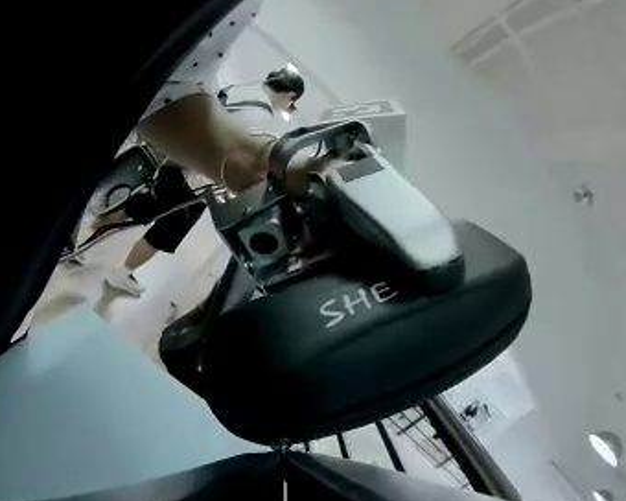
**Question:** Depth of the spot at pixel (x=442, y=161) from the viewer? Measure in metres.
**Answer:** It's about 2.87 meters away.

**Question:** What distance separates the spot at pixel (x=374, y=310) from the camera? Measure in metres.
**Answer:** 0.09 meters, roughly.

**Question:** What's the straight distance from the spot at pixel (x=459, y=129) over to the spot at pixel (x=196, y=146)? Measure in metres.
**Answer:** The distance is about 3.19 meters.

